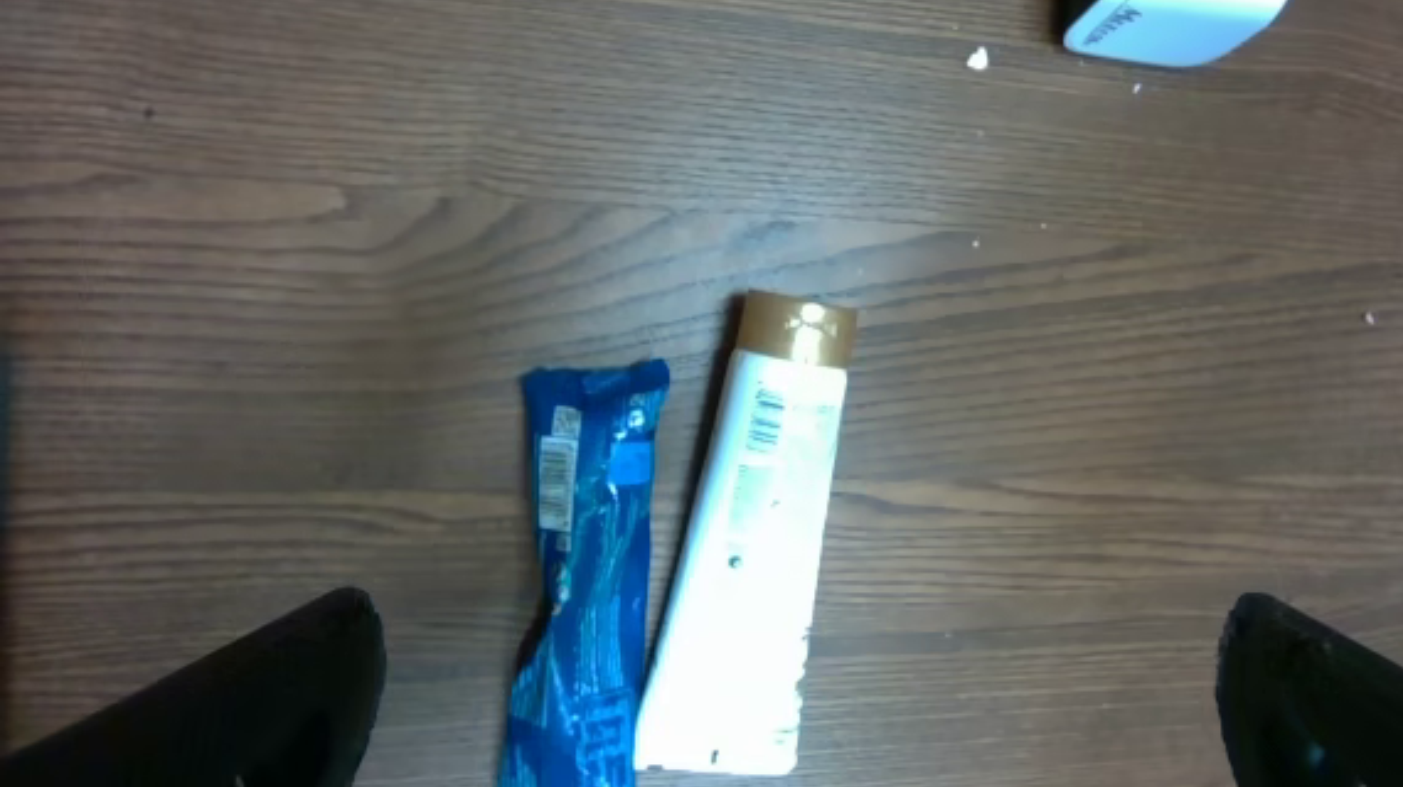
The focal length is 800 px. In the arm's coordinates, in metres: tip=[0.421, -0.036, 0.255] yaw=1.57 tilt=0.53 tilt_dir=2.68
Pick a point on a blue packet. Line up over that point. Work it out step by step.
Blue packet: pixel (594, 409)
Spot straight below the gripper: (644, 444)
Error right in the image ≈ -0.020 m
Error up in the image ≈ 0.013 m
Image right, in the arm's axes = (cos(yaw), sin(yaw)) = (cos(1.57), sin(1.57)) = (0.001, 1.000)
Image up, in the arm's axes = (-sin(yaw), cos(yaw)) = (-1.000, 0.001)
Move = error right * image right + error up * image up = -0.020 * (0.001, 1.000) + 0.013 * (-1.000, 0.001) = (-0.013, -0.020) m
Goal = tip + move = (0.421, -0.036) + (-0.013, -0.020) = (0.408, -0.056) m
Distance to move = sqrt((-0.013)^2 + (-0.020)^2) = 0.024 m
Already lined up (within 0.02 m)? 0.024 >= 0.02, so no
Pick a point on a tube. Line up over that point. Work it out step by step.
Tube: pixel (719, 709)
Spot straight below the gripper: (644, 444)
Error right in the image ≈ 0.034 m
Error up in the image ≈ -0.117 m
Image right, in the arm's axes = (cos(yaw), sin(yaw)) = (cos(1.57), sin(1.57)) = (0.001, 1.000)
Image up, in the arm's axes = (-sin(yaw), cos(yaw)) = (-1.000, 0.001)
Move = error right * image right + error up * image up = 0.034 * (0.001, 1.000) + (-0.117) * (-1.000, 0.001) = (0.117, 0.034) m
Goal = tip + move = (0.421, -0.036) + (0.117, 0.034) = (0.538, -0.002) m
Distance to move = sqrt(0.117^2 + 0.034^2) = 0.122 m
Already lined up (within 0.02 m)? 0.122 >= 0.02, so no
